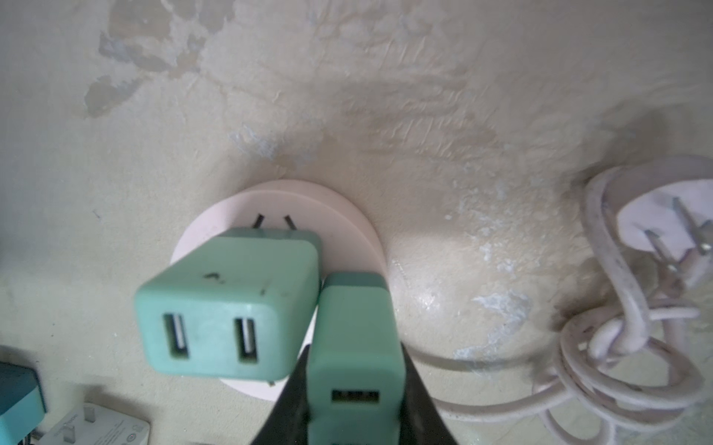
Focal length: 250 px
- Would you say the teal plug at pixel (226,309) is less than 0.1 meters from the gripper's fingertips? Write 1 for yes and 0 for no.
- 1
